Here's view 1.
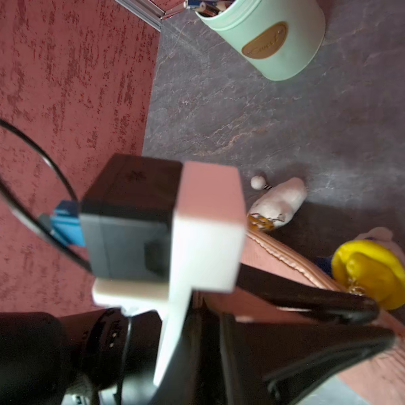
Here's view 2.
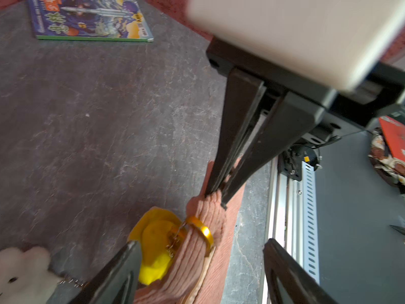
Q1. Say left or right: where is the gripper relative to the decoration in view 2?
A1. right

